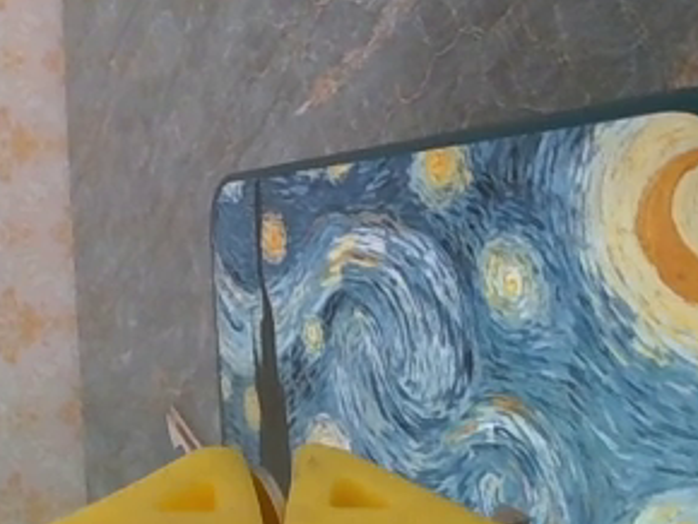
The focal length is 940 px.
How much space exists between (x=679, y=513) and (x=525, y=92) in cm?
15.0

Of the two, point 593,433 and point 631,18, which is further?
point 631,18

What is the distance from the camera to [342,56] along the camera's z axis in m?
0.338

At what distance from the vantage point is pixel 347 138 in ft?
1.112

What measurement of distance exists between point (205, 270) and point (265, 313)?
0.764ft

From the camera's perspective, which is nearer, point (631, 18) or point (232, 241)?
point (631, 18)

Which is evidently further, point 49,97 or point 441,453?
point 49,97

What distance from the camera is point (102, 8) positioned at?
588mm

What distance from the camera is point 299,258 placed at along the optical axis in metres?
0.216

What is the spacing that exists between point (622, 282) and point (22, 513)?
67.9cm

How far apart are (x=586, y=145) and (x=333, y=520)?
7.9cm

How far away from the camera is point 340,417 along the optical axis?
206mm

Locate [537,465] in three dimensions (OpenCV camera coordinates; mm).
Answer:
(29, 31, 153)

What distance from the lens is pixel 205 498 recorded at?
83 mm

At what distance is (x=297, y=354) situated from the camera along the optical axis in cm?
22.0

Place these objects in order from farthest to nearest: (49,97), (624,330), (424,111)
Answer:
(49,97) > (424,111) > (624,330)

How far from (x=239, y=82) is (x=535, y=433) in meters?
0.295

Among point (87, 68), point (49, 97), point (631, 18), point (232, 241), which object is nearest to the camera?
point (631, 18)

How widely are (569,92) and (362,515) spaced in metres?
0.185

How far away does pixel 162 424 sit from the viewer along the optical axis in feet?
1.731

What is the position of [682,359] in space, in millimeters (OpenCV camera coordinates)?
(43, 12, 127)

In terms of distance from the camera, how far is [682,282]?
0.126m

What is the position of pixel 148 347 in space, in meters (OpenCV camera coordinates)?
(-0.116, 0.048, 0.542)
